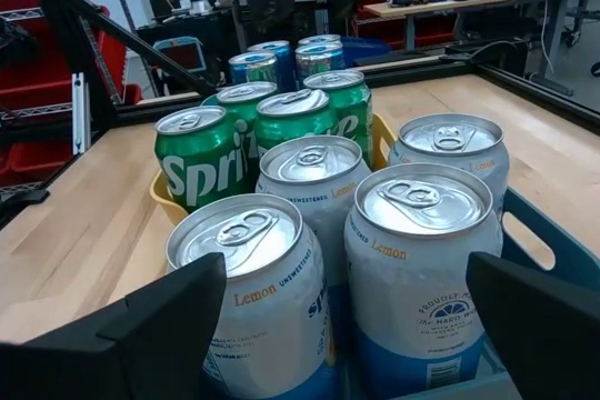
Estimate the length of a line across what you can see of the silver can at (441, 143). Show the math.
True span: about 6.1 cm
Edges: (404, 125), (507, 175)
Span in pixels = sqrt((507 - 404)^2 + (175 - 125)^2) = 114 px
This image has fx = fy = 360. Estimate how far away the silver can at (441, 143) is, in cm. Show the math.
Distance from the camera = focal length * true span / span in pixels = 360 * 6.1 / 114 = 19.3 cm
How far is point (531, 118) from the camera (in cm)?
49.1
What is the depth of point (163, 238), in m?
0.361
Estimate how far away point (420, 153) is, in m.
0.183
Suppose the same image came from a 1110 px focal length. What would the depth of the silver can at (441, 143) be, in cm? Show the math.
Distance from the camera = focal length * true span / span in pixels = 1110 * 6.1 / 114 = 59.4 cm
